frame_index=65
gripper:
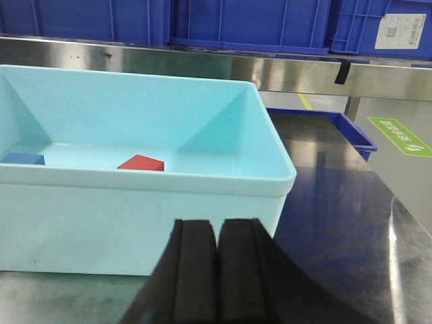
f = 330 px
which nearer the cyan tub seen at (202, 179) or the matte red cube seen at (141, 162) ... cyan tub
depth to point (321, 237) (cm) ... 32.5
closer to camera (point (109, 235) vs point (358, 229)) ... point (109, 235)
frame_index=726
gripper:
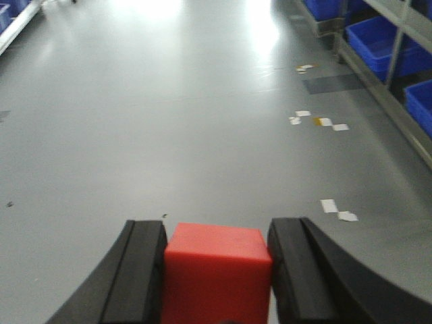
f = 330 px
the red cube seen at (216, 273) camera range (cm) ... 10.3
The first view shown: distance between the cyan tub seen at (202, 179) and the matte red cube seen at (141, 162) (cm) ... 13.7
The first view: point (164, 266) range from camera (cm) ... 8.8
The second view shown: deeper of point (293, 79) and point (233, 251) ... point (293, 79)
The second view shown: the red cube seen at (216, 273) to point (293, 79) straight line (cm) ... 205.2
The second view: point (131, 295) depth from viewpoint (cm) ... 8.1
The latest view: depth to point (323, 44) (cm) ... 256.8
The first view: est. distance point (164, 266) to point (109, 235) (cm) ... 16.9
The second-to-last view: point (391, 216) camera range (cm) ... 36.4
